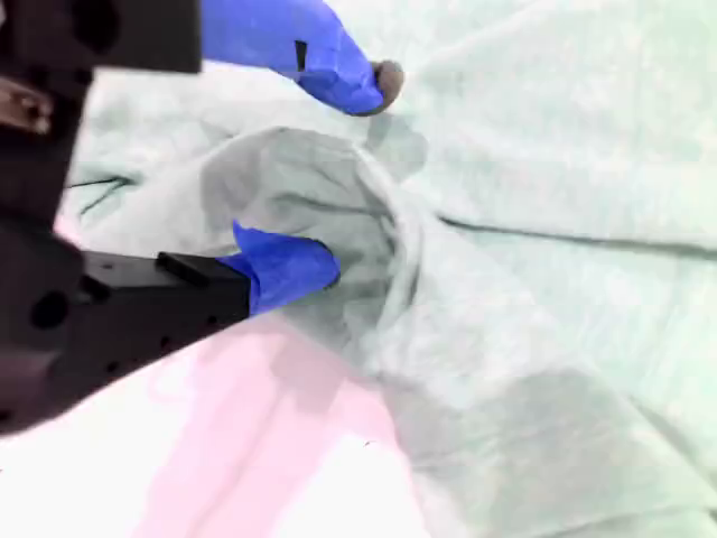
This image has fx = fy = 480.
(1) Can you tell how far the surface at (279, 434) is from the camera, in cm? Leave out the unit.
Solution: 17.5
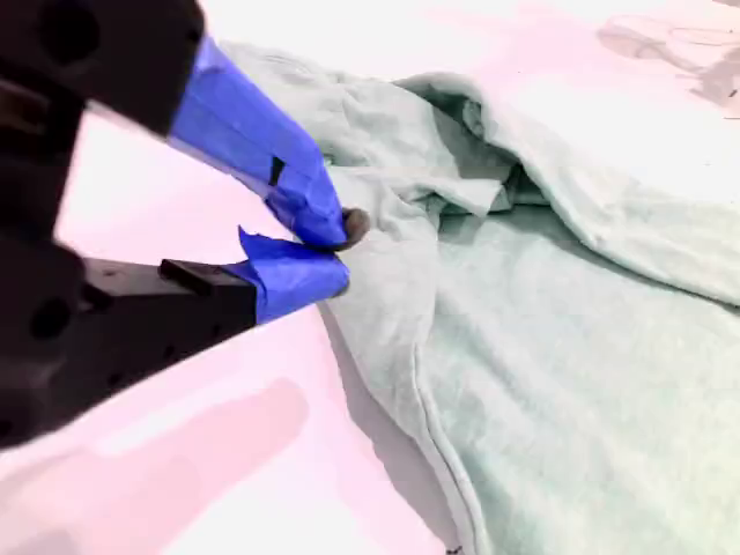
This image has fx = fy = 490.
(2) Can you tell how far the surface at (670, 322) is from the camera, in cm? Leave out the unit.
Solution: 19.9
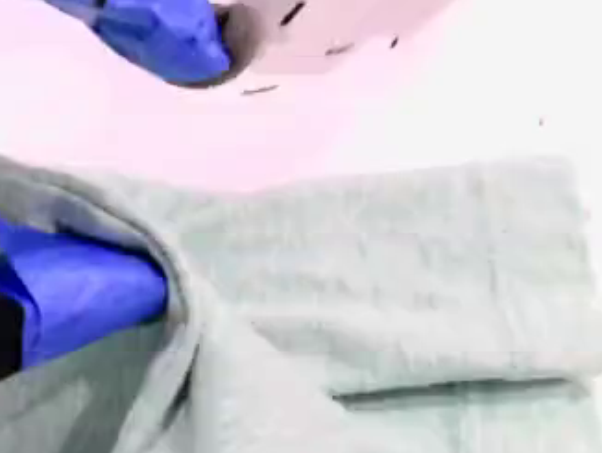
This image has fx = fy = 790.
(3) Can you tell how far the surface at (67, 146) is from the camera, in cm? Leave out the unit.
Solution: 24.2
